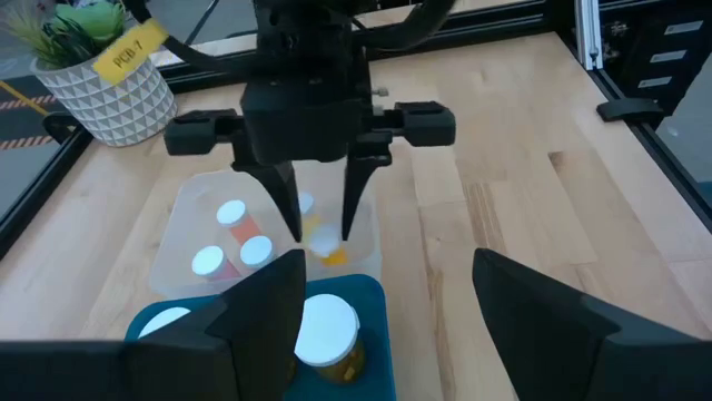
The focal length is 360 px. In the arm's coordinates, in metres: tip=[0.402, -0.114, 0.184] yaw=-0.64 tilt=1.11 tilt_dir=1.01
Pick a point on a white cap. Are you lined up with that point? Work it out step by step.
White cap: at (329, 318)
Going straight down, the gripper lands: below the picture
Offset right in the picture ≈ -0.048 m
Offset up in the picture ≈ 0.044 m
Picture right, in the arm's axes = (cos(yaw), sin(yaw)) = (cos(-0.64), sin(-0.64)) = (0.802, -0.597)
Picture up, in the arm's axes = (-sin(yaw), cos(yaw)) = (0.597, 0.802)
Move = offset right * picture right + offset up * picture up = -0.048 * (0.802, -0.597) + 0.044 * (0.597, 0.802) = (-0.012, 0.064) m
Target = tip + move = (0.402, -0.114) + (-0.012, 0.064) = (0.390, -0.050) m
Distance to move = sqrt((-0.012)^2 + 0.064^2) = 0.065 m
Lined up (within 0.02 m)? 0.065 >= 0.02, so no
